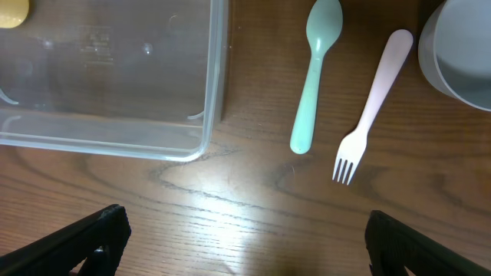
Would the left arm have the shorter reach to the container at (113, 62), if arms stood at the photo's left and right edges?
Yes

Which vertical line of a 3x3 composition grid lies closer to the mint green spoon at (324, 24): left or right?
Right

